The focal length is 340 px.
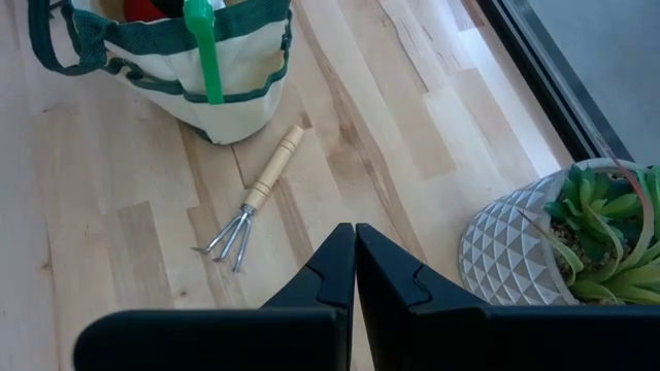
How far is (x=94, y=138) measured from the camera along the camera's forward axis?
0.329 m

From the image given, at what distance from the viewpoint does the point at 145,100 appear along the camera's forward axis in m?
0.348

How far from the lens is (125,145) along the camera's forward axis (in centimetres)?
33.0

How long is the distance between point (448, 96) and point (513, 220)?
191 millimetres

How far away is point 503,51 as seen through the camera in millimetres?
421

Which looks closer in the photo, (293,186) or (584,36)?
(293,186)

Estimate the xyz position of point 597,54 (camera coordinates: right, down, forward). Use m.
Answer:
(1.315, -0.633, 1.616)

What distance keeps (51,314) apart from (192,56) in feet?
0.815

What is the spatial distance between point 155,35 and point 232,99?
0.063 metres

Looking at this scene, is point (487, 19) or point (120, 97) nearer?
point (120, 97)

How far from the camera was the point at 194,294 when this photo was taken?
0.969ft

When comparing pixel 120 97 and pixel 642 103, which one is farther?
pixel 642 103

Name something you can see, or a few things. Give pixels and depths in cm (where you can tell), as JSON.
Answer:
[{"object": "small fork", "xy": [253, 201], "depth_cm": 31.6}, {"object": "potted plant", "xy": [562, 232]}]

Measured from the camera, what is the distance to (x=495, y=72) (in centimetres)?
40.8

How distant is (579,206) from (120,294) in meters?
0.361

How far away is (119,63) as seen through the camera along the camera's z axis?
0.770 ft

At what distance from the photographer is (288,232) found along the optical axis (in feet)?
1.054

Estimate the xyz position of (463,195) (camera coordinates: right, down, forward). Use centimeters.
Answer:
(14.3, 1.2, 35.3)
